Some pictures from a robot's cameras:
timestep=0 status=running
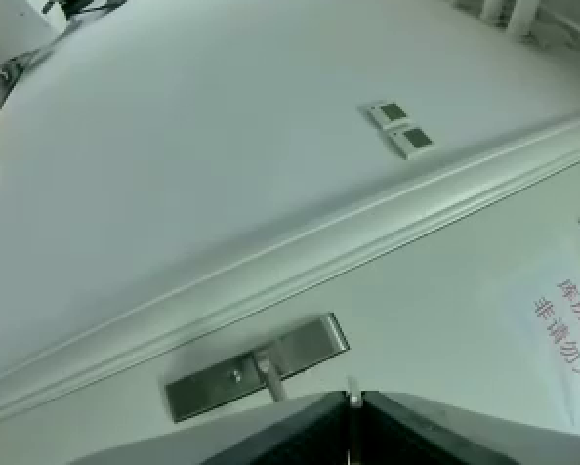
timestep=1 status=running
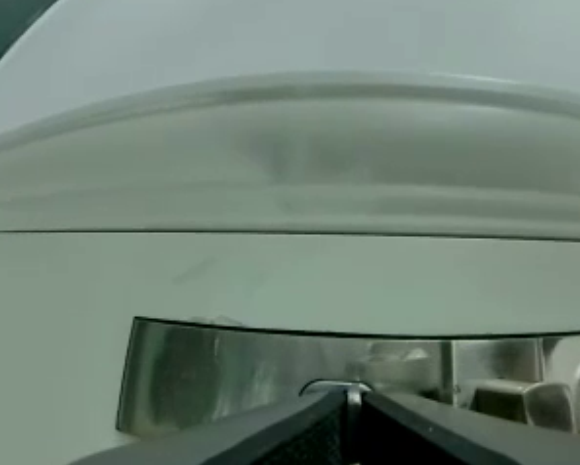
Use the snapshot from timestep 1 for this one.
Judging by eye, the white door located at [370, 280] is 6.2 inches from the camera.
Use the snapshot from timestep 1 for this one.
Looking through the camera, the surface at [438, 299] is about 5.7 inches away.
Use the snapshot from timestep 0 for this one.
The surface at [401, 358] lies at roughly 17.3 inches from the camera.
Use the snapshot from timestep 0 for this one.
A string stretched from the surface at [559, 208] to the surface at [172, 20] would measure 73.9 inches.
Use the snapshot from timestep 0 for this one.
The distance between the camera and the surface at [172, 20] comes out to 55.3 inches.
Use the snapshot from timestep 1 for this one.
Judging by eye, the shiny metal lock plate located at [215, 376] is 6.0 inches from the camera.
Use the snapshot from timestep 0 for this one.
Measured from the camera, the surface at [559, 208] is 19.6 inches away.
